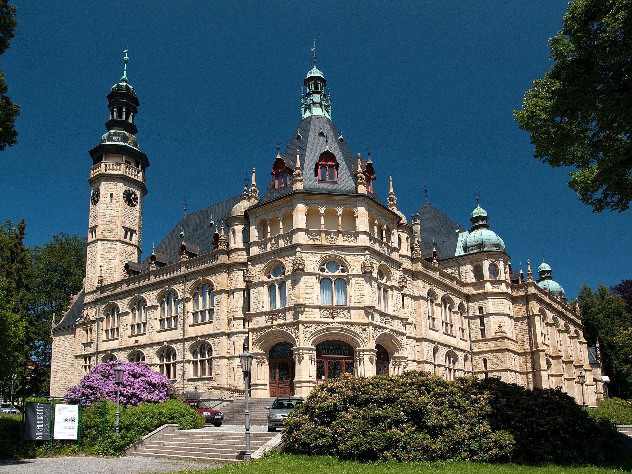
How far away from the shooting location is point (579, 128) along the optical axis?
17013mm

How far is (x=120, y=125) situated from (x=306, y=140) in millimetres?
20373

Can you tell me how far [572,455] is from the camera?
693 inches

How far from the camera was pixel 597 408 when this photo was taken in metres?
34.8

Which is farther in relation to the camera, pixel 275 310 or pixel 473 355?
pixel 473 355

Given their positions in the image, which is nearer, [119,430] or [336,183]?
[119,430]

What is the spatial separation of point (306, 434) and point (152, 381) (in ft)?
41.4

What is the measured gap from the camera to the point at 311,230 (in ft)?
117

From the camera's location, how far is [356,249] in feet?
117

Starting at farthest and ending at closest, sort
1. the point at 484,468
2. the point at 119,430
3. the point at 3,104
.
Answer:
the point at 119,430
the point at 3,104
the point at 484,468

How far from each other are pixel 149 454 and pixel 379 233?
21.4 meters

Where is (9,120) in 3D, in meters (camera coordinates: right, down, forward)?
(-10.30, -3.90, 20.05)

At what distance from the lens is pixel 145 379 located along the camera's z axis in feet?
94.5

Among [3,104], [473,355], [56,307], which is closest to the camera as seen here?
[3,104]

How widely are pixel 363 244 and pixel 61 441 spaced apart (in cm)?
1974

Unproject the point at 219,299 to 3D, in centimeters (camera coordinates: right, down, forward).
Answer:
(-630, 411, 3870)

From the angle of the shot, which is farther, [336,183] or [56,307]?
[56,307]

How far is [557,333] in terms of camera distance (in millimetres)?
55683

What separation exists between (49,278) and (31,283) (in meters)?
6.12

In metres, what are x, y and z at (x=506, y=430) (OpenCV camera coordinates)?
(5.90, 6.00, 18.19)

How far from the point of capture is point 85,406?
24.4 meters

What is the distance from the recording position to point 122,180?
50.7 metres

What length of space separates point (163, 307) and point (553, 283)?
47.9 meters
